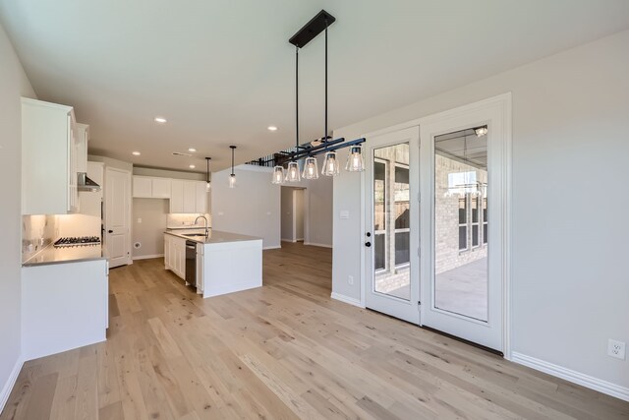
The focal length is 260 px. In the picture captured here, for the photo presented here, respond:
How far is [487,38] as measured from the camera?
192 cm

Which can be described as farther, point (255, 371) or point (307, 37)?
point (255, 371)

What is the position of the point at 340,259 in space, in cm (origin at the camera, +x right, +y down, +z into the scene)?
(39, 74, 399)

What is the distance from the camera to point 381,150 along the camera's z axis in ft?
11.6

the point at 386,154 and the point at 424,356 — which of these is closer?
the point at 424,356

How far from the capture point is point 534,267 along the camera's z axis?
7.54 ft

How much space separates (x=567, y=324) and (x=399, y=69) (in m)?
2.54

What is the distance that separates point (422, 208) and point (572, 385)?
6.16 feet

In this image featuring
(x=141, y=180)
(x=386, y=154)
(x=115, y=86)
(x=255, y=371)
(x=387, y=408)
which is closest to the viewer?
(x=387, y=408)

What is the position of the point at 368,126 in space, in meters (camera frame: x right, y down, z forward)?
(0.74, -1.15, 3.63)

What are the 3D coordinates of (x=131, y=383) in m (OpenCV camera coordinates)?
(-1.47, 1.38, 2.11)

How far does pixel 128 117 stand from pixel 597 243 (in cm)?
512

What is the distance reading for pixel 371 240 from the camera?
3.60m

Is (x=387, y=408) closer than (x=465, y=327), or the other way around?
(x=387, y=408)

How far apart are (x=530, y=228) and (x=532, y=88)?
1.23m

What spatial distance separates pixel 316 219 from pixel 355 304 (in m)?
6.90

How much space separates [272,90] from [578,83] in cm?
263

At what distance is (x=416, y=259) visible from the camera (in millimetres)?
3119

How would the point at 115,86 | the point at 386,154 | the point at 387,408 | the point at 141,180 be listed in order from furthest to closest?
the point at 141,180, the point at 386,154, the point at 115,86, the point at 387,408

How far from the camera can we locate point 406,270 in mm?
3246

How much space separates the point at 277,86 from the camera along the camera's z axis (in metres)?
2.68

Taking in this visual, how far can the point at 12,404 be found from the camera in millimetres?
1871

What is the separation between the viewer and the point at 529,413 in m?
1.77
